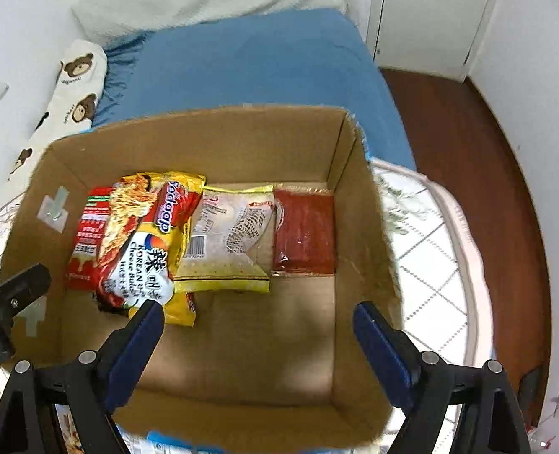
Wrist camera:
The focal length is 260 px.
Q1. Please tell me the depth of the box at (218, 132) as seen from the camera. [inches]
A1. ~8.8 inches

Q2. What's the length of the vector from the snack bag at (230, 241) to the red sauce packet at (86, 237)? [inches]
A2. ~7.7 inches

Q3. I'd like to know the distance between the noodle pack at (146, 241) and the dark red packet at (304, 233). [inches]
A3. ~5.9 inches

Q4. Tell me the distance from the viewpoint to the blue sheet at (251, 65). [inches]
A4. ~33.7 inches

